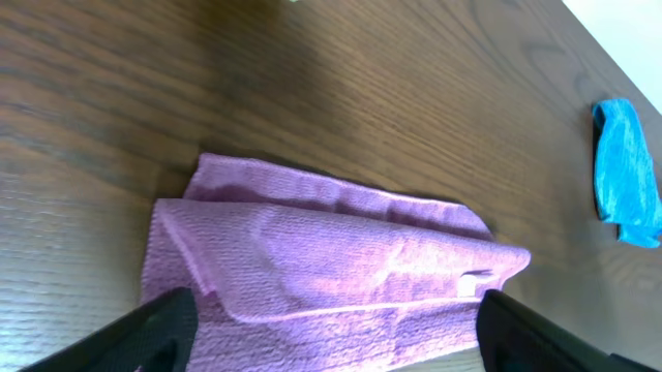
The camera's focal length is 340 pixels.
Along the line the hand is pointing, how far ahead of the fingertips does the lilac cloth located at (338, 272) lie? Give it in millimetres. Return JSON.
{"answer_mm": 89}

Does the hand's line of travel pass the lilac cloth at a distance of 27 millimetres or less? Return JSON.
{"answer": false}

